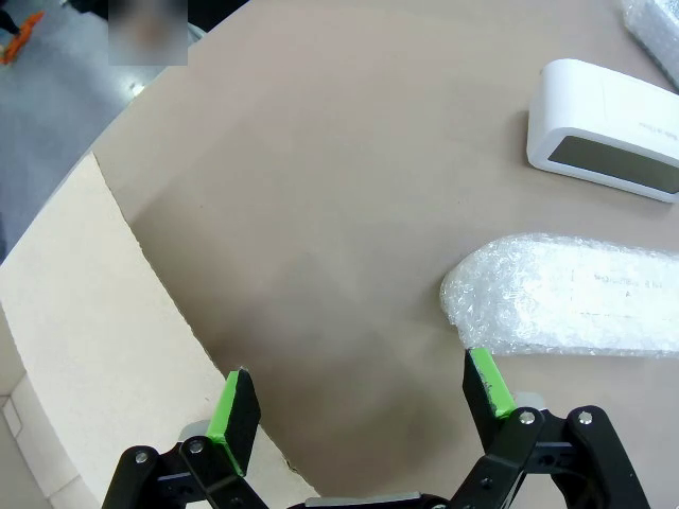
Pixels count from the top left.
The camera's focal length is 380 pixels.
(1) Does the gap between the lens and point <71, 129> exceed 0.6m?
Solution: Yes
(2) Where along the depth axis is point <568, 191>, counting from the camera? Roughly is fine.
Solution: Maybe 0.23m.
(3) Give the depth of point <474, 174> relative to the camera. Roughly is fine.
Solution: Estimated at 0.24m.
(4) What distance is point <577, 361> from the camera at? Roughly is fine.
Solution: Around 0.21m.
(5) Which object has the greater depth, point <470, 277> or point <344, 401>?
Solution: Point <344, 401> is further.
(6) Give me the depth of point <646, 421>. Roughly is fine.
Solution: About 0.19m.
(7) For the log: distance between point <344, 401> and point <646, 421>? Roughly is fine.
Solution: It comes to 0.23m.
